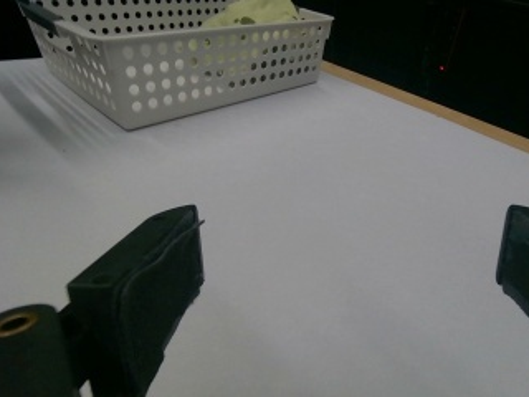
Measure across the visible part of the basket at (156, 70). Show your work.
True size ≈ 30.7 cm
Edge pixels: (47, 64), (319, 64)
Size in pixels = 319 − 47 = 272 px
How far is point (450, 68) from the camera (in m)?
1.914
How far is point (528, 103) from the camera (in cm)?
162.4
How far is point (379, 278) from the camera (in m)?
0.222
